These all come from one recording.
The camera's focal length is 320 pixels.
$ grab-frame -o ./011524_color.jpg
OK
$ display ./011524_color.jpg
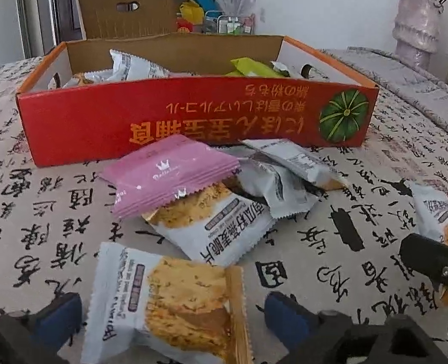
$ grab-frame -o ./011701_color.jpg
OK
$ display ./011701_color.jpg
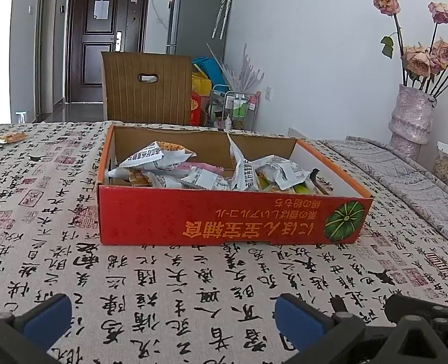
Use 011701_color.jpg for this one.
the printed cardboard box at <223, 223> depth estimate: 0.332 meters.
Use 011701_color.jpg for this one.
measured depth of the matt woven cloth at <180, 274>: 0.294 meters.
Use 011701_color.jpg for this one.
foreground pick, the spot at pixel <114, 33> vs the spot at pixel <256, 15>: The spot at pixel <256, 15>.
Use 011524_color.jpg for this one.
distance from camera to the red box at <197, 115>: 0.254 meters.
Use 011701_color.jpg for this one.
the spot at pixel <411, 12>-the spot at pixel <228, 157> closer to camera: The spot at pixel <228, 157>.
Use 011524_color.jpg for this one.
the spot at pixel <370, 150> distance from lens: 0.324 meters.
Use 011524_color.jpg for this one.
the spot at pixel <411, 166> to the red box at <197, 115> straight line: 0.238 meters.
